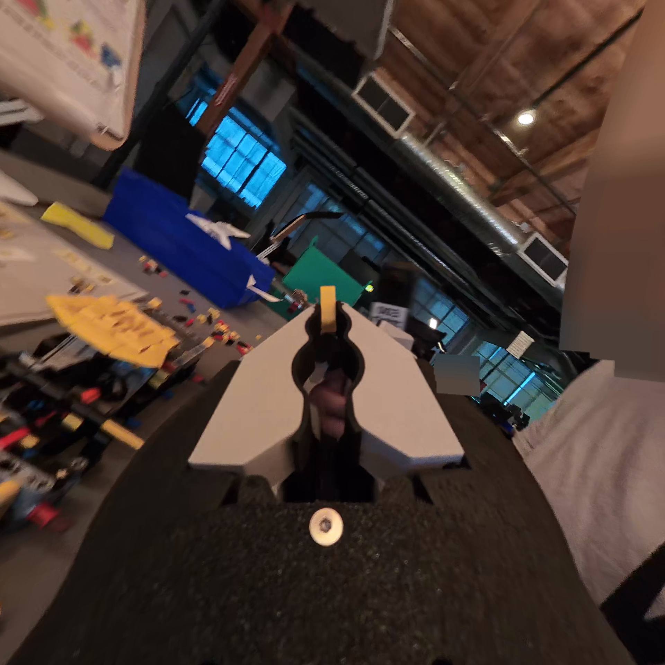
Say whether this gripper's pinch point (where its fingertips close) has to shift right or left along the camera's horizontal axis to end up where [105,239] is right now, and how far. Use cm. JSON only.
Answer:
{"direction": "left", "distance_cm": 35.9}

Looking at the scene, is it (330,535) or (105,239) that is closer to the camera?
(330,535)

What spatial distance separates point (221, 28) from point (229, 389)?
261.05 inches

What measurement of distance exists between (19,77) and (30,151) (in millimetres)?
3836

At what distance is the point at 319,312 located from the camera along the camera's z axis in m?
0.123

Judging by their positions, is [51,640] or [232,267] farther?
[232,267]

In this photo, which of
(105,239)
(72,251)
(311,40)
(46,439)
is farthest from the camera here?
(311,40)

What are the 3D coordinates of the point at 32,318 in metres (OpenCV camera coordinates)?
(-0.230, -0.011, 0.214)

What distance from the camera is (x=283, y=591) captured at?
42mm

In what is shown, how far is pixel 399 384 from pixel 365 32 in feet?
2.953

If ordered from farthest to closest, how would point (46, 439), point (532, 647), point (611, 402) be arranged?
point (611, 402) > point (46, 439) > point (532, 647)

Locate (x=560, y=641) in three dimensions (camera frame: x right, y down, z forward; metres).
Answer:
(0.031, 0.042, 0.038)

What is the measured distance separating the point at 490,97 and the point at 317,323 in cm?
411.5

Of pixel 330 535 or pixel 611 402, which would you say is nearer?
pixel 330 535

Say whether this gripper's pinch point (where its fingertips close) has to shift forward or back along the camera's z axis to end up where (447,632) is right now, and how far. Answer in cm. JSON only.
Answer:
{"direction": "back", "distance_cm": 11.4}

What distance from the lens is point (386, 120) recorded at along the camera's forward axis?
3123 mm

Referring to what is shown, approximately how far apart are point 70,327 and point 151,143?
4.518 feet

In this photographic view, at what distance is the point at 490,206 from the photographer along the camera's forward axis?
3.419 m

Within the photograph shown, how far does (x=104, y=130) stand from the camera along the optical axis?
1.191 feet

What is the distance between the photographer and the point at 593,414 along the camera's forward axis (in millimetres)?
270

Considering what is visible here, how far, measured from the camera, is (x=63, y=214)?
0.407 metres

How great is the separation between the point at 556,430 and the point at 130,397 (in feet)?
1.297

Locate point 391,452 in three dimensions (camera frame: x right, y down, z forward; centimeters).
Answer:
(1.4, 2.9, 6.7)

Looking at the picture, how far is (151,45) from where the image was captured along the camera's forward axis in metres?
3.799

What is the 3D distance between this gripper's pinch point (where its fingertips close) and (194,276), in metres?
0.457

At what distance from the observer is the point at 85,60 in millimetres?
336

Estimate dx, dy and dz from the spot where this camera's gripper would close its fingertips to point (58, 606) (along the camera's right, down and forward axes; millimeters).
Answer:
(-43, 58, -109)
